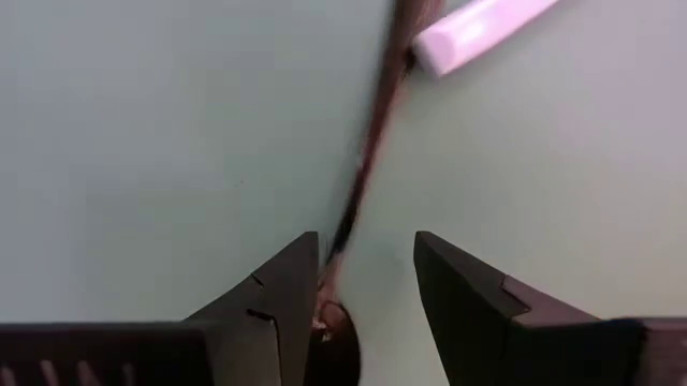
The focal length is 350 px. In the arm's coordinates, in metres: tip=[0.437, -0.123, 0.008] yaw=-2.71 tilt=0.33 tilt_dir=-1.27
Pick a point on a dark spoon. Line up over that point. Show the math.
Dark spoon: pixel (365, 161)
Where the gripper would land: (374, 250)
Gap right in the picture: about -0.004 m
Gap up in the picture: about 0.028 m
Picture right, in the arm's axes = (cos(yaw), sin(yaw)) = (cos(-2.71), sin(-2.71)) = (-0.908, -0.418)
Picture up, in the arm's axes = (-sin(yaw), cos(yaw)) = (0.418, -0.908)
Move = gap right * picture right + gap up * picture up = -0.004 * (-0.908, -0.418) + 0.028 * (0.418, -0.908) = (0.015, -0.024) m
Target = tip + move = (0.437, -0.123) + (0.015, -0.024) = (0.452, -0.147) m
Length of the move = sqrt(0.015^2 + (-0.024)^2) = 0.028 m
Lined up to begin with (within 0.02 m)? 0.028 >= 0.02, so no
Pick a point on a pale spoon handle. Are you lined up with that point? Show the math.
Pale spoon handle: pixel (484, 26)
Where the gripper would land: (374, 250)
Gap right in the picture: about 0.032 m
Gap up in the picture: about 0.069 m
Picture right, in the arm's axes = (cos(yaw), sin(yaw)) = (cos(-2.71), sin(-2.71)) = (-0.908, -0.418)
Picture up, in the arm's axes = (-sin(yaw), cos(yaw)) = (0.418, -0.908)
Move = gap right * picture right + gap up * picture up = 0.032 * (-0.908, -0.418) + 0.069 * (0.418, -0.908) = (0.000, -0.076) m
Target = tip + move = (0.437, -0.123) + (0.000, -0.076) = (0.437, -0.199) m
Length of the move = sqrt(0.000^2 + (-0.076)^2) = 0.076 m
Lined up (within 0.02 m)? 0.076 >= 0.02, so no
